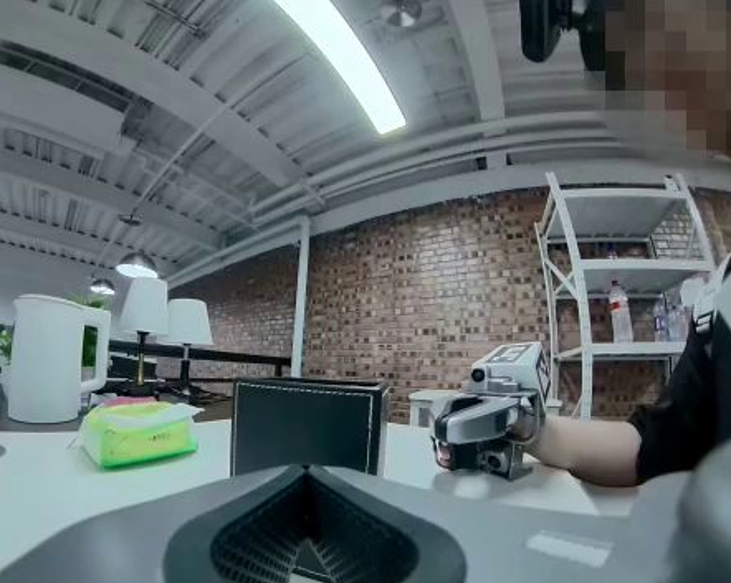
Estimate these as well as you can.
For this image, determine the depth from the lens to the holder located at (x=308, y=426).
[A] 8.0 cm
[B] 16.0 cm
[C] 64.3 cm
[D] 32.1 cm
[B] 16.0 cm
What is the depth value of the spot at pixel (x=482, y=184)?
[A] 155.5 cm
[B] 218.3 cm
[B] 218.3 cm
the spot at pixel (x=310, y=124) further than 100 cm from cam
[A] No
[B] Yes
[B] Yes
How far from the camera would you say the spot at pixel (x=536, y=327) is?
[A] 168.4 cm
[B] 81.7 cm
[A] 168.4 cm
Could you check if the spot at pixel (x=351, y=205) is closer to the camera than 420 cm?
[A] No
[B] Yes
[B] Yes
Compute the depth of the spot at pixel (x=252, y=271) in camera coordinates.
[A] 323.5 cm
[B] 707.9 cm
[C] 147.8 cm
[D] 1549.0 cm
[A] 323.5 cm
